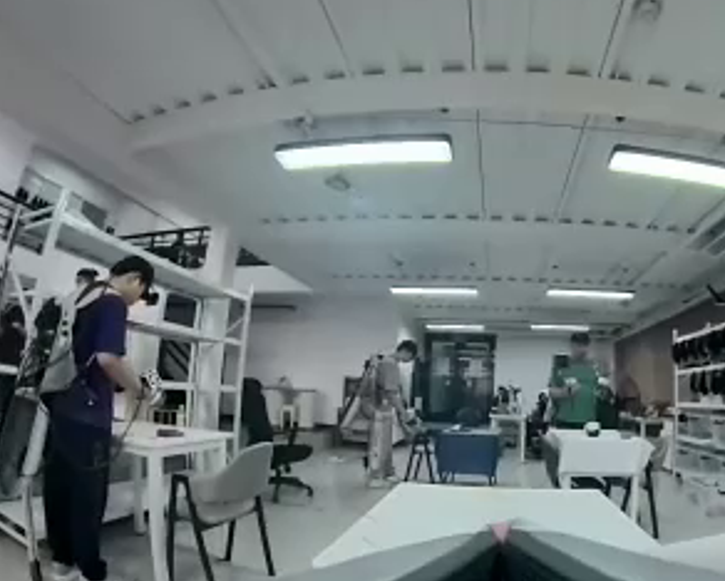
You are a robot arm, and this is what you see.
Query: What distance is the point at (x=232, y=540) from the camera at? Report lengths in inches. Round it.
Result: ~81in
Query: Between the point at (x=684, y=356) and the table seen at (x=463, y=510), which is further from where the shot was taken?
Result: the point at (x=684, y=356)
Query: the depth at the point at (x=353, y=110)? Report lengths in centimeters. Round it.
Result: ~227cm
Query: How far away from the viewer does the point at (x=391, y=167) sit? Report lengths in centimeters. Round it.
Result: ~325cm
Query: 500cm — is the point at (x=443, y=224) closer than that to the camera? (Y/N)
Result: Y
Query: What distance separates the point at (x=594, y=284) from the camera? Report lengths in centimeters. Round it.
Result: ~455cm
